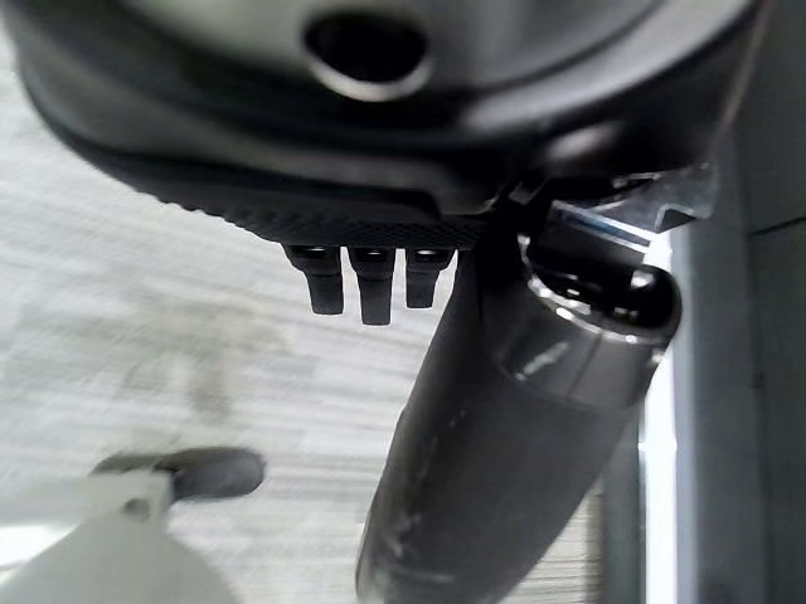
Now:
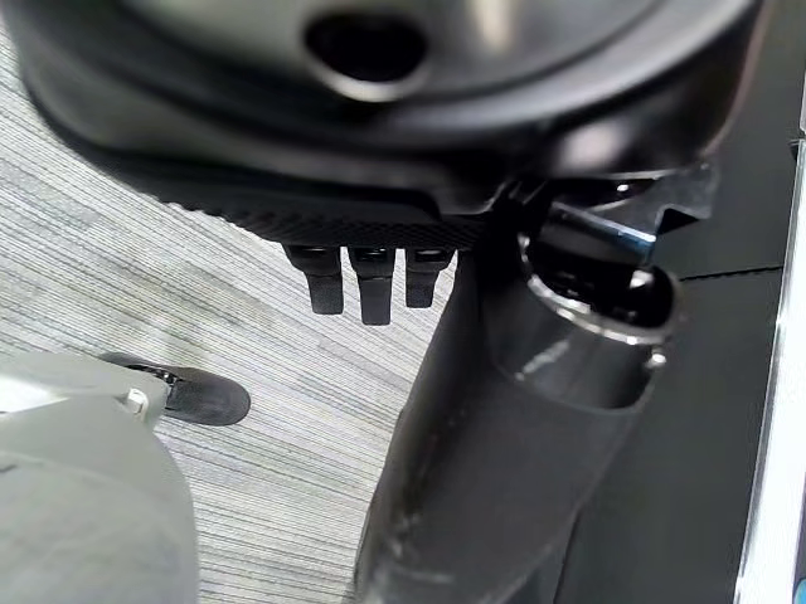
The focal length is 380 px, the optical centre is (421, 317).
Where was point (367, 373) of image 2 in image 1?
hidden
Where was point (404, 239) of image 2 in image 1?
on the gripper
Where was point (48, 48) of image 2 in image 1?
on the gripper
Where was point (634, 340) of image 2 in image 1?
on the gripper
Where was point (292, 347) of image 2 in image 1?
hidden
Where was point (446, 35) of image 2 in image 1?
on the gripper
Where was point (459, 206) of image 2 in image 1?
on the gripper
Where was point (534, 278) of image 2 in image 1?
on the gripper
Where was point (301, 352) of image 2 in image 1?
hidden
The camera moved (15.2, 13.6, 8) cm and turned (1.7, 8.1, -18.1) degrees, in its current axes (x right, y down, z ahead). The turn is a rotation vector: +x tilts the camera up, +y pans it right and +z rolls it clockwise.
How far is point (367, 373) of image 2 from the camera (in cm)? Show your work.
In image 1: hidden, so can't triangulate
Depth by eye ≈ 70.8 cm
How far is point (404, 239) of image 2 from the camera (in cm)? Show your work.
In image 1: it moves with the camera, so can't triangulate
Depth by eye ≈ 8.2 cm
